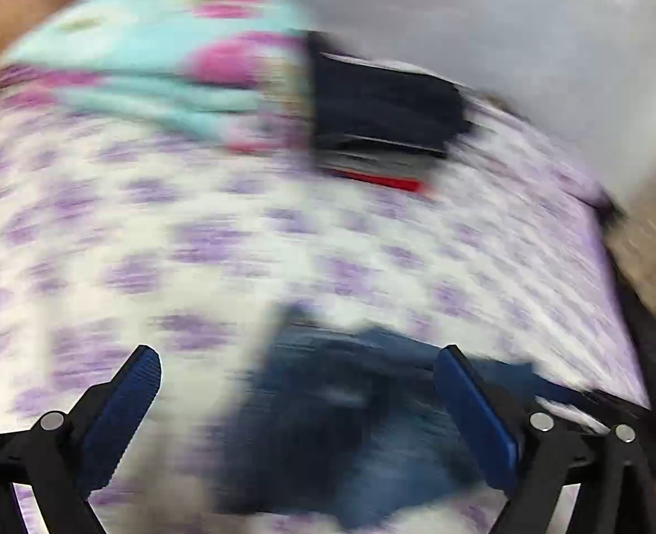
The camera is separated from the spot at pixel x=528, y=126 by 77.9 cm.
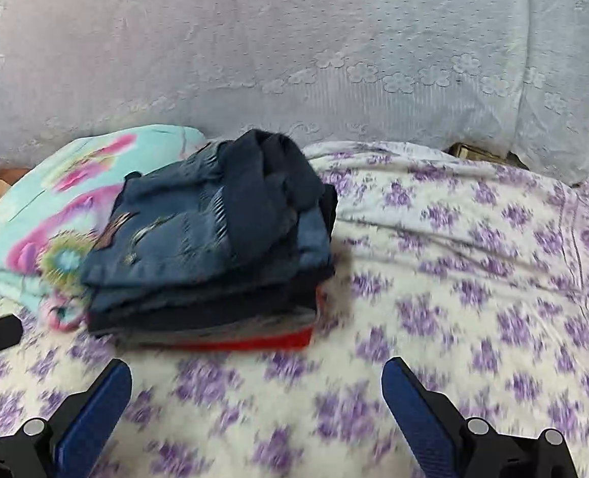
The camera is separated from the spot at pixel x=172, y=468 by 23.1 cm.
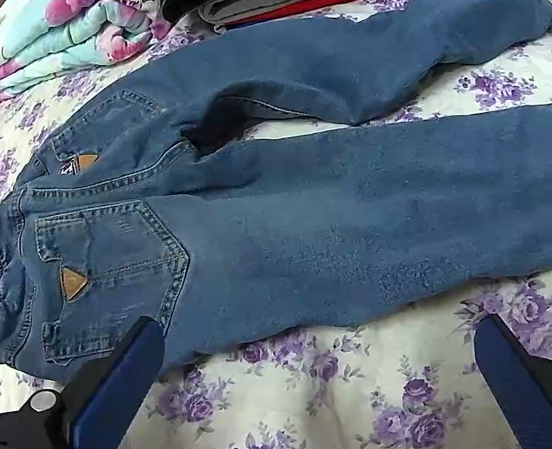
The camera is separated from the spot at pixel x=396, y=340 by 21.4 cm.
